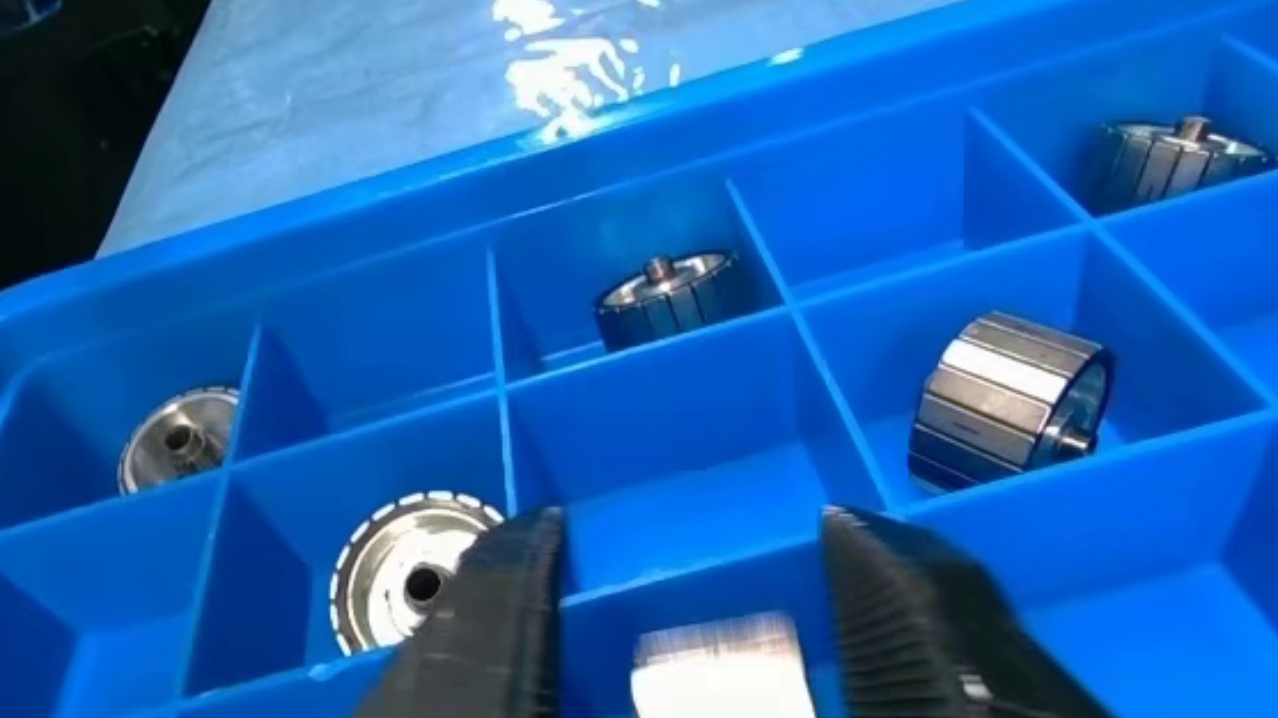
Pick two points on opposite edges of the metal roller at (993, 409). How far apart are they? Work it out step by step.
True span ≈ 2.8 cm
Edges: (925, 390), (1095, 438)
Apparent span = sqrt((1095 - 925)^2 + (438 - 390)^2) = 177 px
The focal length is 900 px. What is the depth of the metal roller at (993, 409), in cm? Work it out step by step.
Distance = focal length * true span / apparent span = 900 * 2.8 / 177 = 14.2 cm
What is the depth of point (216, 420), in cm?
18.0
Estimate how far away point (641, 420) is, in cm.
16.3
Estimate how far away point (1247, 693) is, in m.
0.13
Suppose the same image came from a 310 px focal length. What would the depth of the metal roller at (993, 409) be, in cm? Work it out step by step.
Distance = focal length * true span / apparent span = 310 * 2.8 / 177 = 4.9 cm
